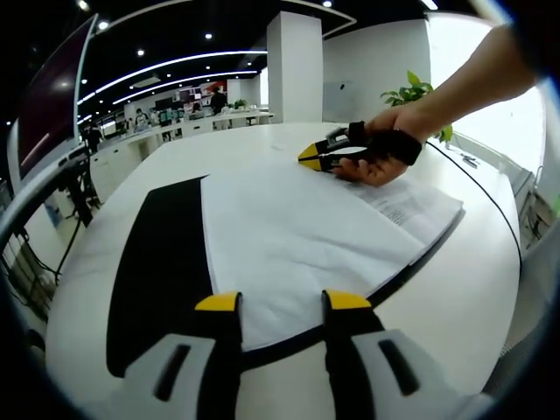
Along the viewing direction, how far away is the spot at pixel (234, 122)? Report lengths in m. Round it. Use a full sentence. The depth of the spot at pixel (234, 122) is 4.22 m.
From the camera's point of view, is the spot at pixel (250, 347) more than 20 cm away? no
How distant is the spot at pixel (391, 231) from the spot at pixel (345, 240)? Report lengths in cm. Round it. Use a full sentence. A straight line from the spot at pixel (345, 240) to the spot at pixel (391, 231) would be 6 cm long.
